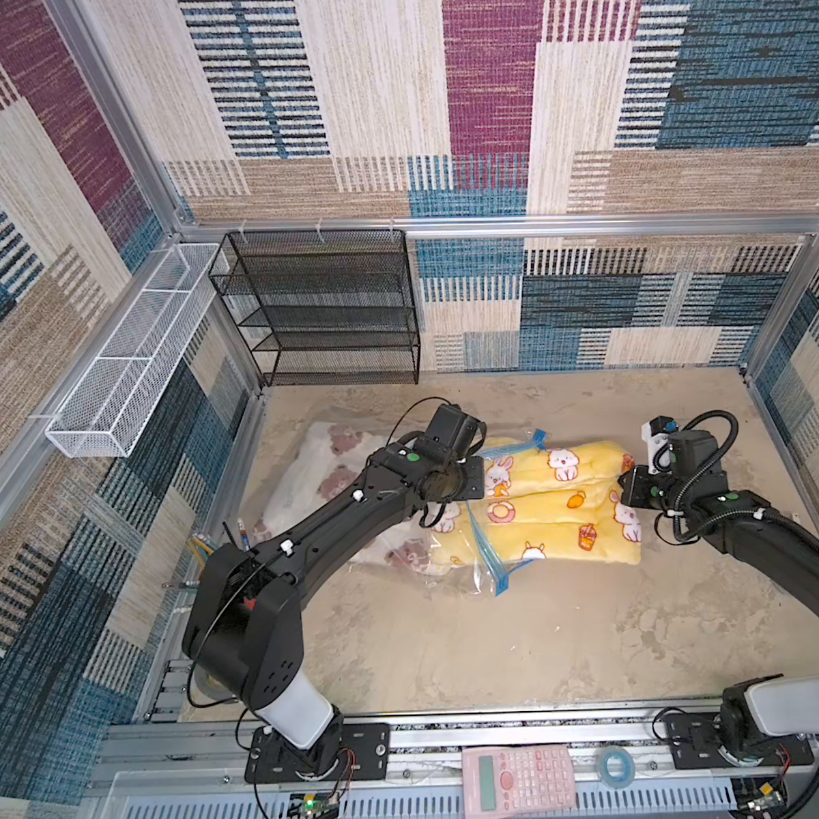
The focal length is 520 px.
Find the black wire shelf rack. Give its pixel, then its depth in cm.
(321, 308), 113.2 cm
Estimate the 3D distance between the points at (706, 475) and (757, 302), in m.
0.625
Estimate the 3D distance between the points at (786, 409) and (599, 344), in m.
0.431
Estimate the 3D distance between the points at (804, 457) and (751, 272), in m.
0.400
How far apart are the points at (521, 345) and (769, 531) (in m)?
0.734
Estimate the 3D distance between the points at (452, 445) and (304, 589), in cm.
27.1
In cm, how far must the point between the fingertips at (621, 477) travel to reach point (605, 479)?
3.0
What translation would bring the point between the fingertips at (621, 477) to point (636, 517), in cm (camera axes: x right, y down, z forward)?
1.8, 6.6, -2.9
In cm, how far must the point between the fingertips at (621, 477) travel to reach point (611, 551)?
13.0
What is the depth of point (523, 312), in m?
1.141
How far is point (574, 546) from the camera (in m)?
0.867
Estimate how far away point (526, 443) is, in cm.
95.2
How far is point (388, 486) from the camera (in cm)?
57.3
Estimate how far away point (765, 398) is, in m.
1.219
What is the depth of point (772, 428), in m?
1.184
